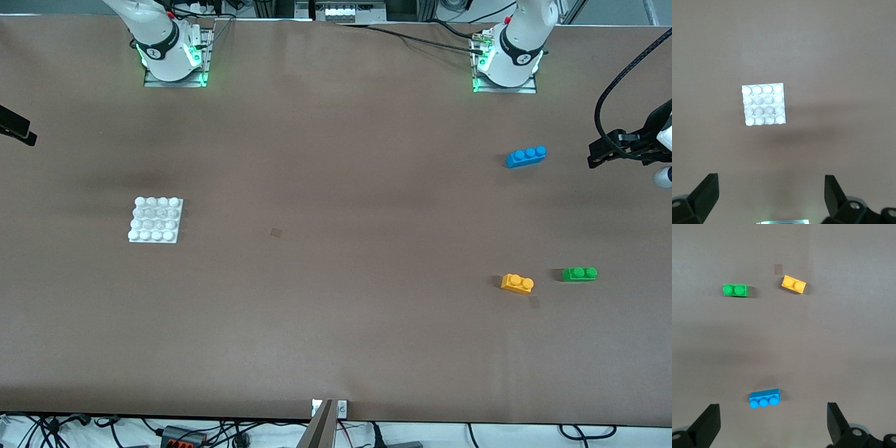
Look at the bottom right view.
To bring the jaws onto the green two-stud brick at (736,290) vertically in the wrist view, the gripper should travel 0.161 metres up.
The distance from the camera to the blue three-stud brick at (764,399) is 0.564 metres.
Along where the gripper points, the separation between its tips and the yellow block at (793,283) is 0.355 metres.
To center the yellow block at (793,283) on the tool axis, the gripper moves 0.032 metres right and 0.182 metres up.
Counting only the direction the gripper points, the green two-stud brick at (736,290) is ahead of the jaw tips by 0.340 metres.
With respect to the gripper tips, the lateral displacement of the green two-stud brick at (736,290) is 0.124 metres left.
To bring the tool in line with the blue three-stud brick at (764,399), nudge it left.
